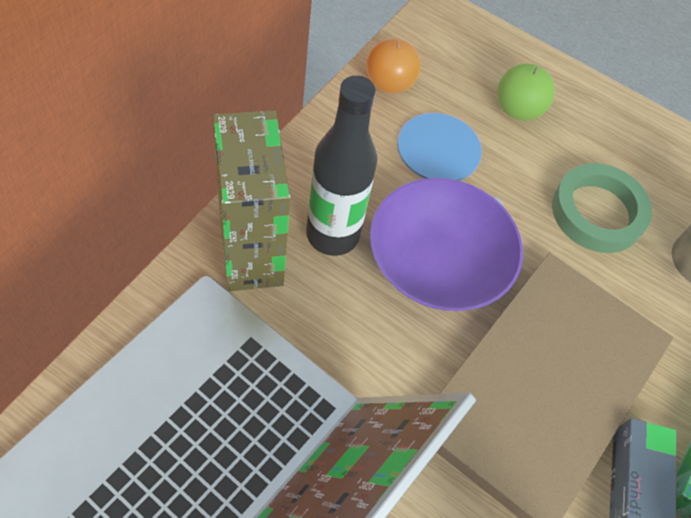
Tell me whether the spot at pixel (x=354, y=250) is closer to the camera than the box at pixel (x=251, y=198). (yes/no) no
Which is at a greater distance from the camera, the bottle at pixel (x=343, y=172) or the coaster at pixel (x=439, y=147)? coaster
How far from the camera would you say the spot at pixel (x=490, y=423) is? Use centimeters. Number only. 72
depth check: the spot at pixel (x=550, y=426) vs the spot at pixel (x=63, y=126), which is farther spot at pixel (x=63, y=126)
